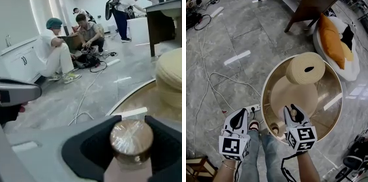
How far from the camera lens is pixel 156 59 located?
1.108 meters

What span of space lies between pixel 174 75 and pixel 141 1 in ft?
17.997

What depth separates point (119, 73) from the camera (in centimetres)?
121.2

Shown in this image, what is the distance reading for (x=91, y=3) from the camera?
155.66 inches

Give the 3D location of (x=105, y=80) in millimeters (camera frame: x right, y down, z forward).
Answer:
(172, -134, 1230)

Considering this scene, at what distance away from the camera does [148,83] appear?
0.271 meters

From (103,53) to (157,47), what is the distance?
118.4cm

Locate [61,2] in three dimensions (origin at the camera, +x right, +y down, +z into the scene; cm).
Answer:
(-158.4, -342.8, 333.3)

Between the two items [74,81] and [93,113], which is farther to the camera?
[74,81]

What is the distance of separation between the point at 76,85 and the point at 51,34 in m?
0.744

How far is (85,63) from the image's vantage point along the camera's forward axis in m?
1.728

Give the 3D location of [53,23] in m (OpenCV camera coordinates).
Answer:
(-0.609, -0.903, 1.277)

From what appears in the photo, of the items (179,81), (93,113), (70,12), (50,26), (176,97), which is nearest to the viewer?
(179,81)

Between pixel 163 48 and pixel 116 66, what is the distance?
97.0cm

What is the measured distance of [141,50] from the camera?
1545 millimetres

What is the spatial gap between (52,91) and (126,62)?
1175mm

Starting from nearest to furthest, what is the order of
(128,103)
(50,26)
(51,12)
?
(128,103)
(50,26)
(51,12)

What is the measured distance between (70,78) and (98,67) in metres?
0.462

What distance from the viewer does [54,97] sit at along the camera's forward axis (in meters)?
1.385

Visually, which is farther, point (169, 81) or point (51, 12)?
point (51, 12)

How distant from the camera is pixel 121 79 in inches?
43.42

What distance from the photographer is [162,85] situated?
171 millimetres

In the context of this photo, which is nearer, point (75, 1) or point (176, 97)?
point (176, 97)
